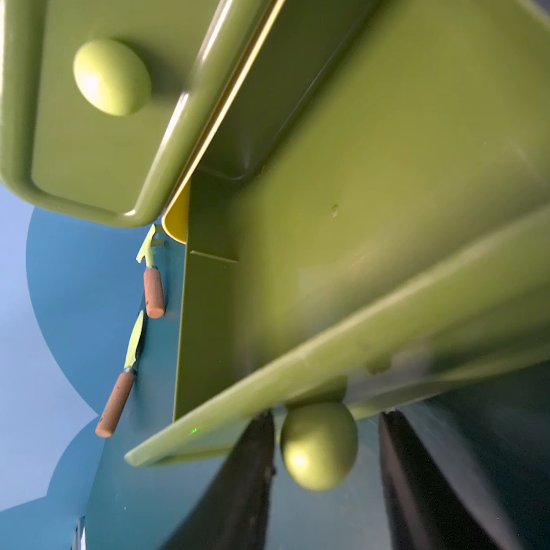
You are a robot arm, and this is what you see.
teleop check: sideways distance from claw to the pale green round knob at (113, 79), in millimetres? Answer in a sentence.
To line the gripper up with the pale green round knob at (113, 79), it needs to move 71 mm left.
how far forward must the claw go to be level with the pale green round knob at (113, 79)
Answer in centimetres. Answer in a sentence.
The pale green round knob at (113, 79) lies ahead of the gripper tips, along the gripper axis, by 5.7 cm.
